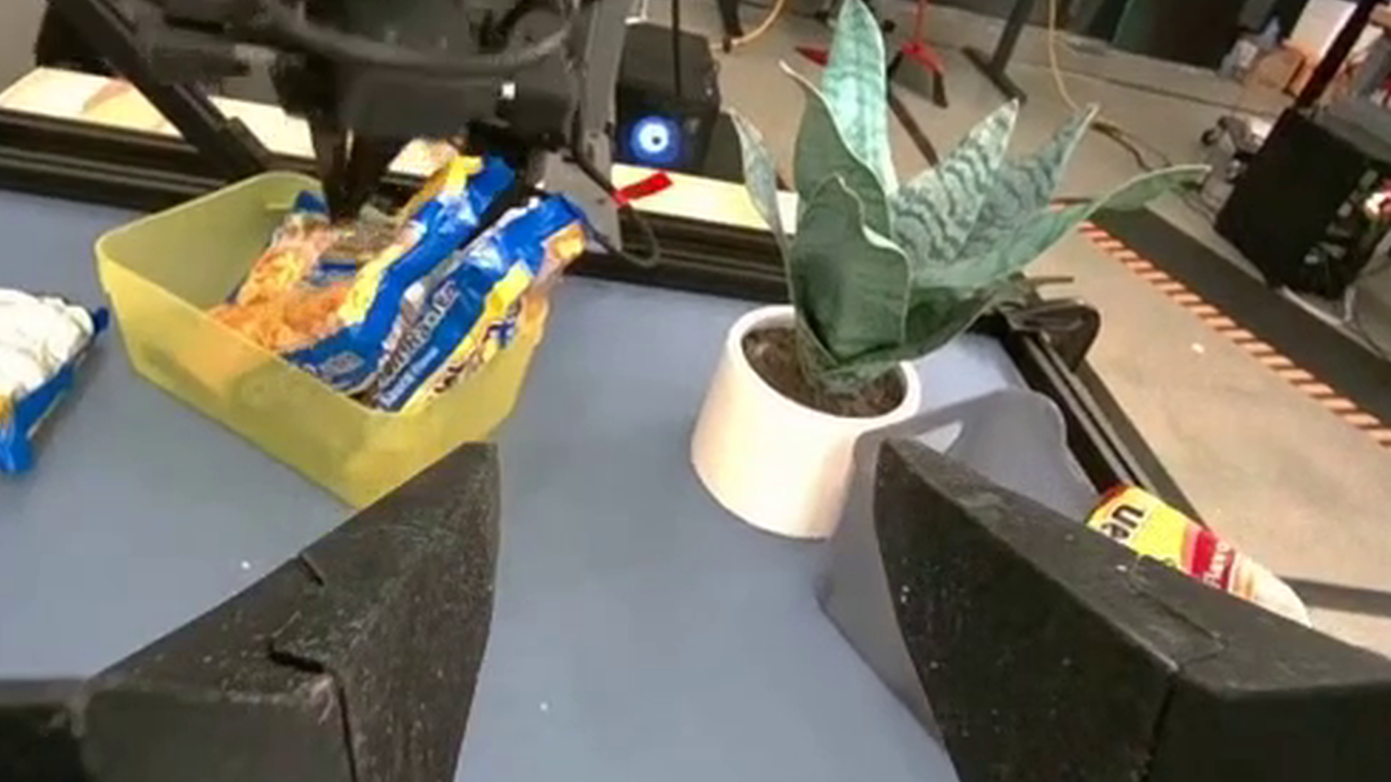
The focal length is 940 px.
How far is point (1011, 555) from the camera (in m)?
0.077
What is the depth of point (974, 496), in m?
0.089
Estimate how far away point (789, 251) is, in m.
0.407
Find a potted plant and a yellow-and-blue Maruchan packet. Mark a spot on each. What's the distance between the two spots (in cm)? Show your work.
Potted plant: pixel (974, 206), depth ≈ 40.5 cm
Yellow-and-blue Maruchan packet: pixel (479, 314), depth ≈ 36.8 cm
Offset in the image plane ≈ 21.4 cm
Depth offset = 40.5 − 36.8 = 3.7 cm
Distance = √(offset in the image plane² + depth offset²) = √(21.4² + 3.7²) = 21.7 cm
